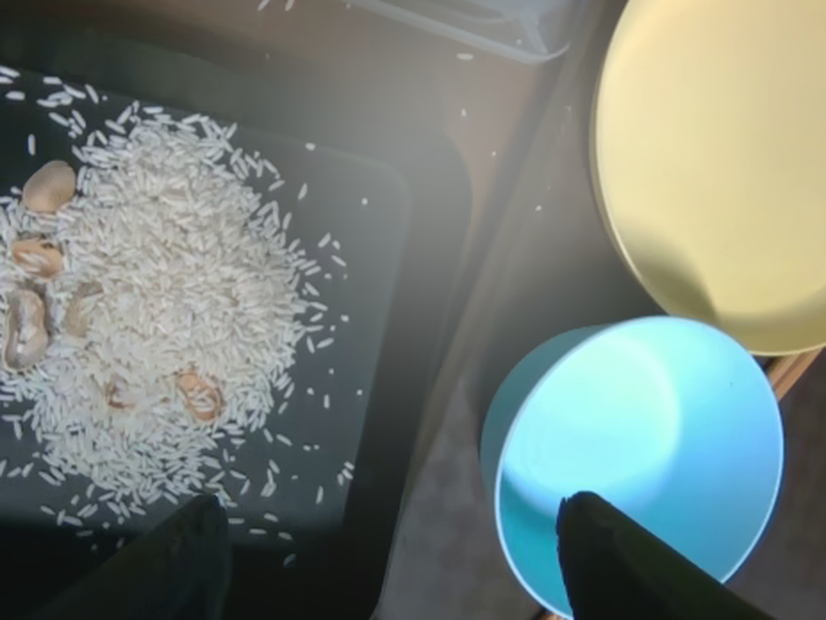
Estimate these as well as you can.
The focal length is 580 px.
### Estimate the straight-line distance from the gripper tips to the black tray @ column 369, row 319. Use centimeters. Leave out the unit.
13.8

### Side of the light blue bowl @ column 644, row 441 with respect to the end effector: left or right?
right

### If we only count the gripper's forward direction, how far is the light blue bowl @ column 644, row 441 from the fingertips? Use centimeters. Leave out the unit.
13.9

